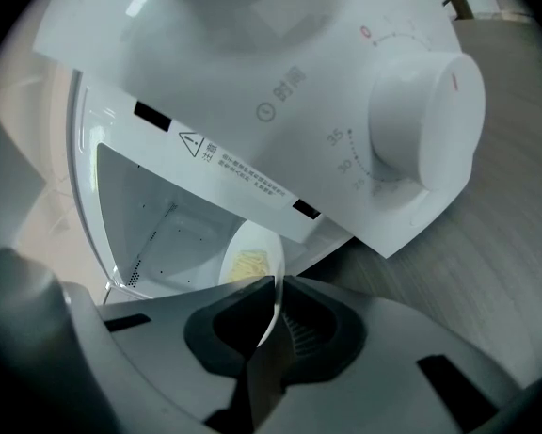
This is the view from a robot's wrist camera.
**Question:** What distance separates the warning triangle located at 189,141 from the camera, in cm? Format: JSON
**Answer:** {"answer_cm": 6.0}

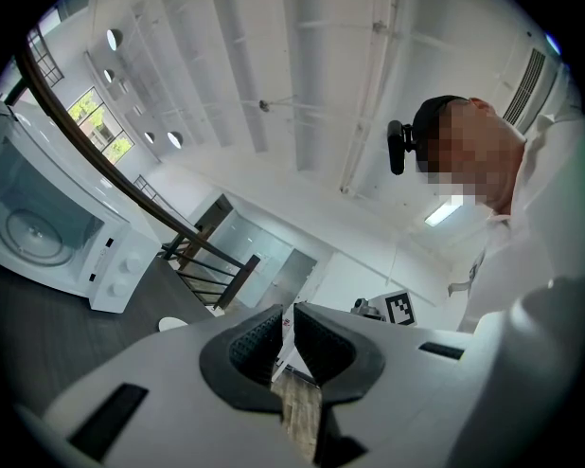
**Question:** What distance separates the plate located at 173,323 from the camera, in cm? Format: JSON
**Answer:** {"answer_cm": 38.4}

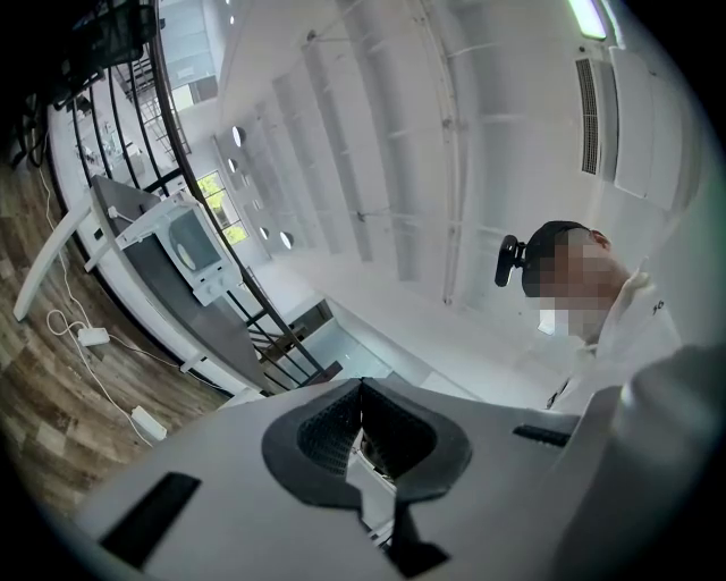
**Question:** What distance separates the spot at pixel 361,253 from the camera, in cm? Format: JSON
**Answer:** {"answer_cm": 477.5}

